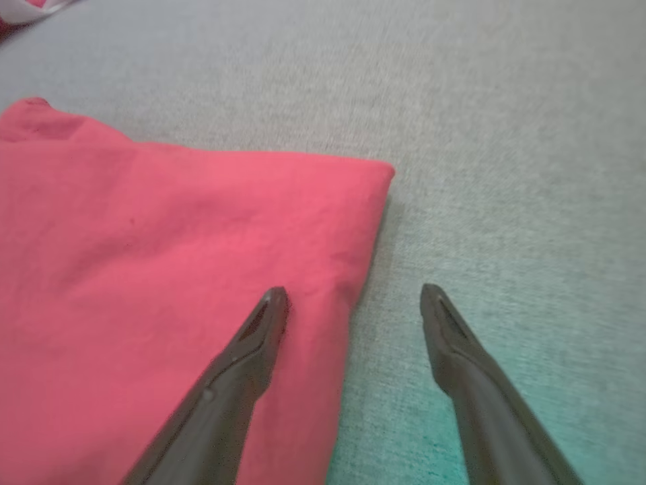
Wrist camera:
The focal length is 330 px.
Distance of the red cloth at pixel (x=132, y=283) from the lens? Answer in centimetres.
12.3
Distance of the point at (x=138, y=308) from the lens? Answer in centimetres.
12.0
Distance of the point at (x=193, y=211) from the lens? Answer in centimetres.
12.4
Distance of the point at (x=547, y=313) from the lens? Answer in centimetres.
11.1
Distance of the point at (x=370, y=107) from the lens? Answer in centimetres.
17.3
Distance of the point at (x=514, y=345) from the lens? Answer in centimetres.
10.9
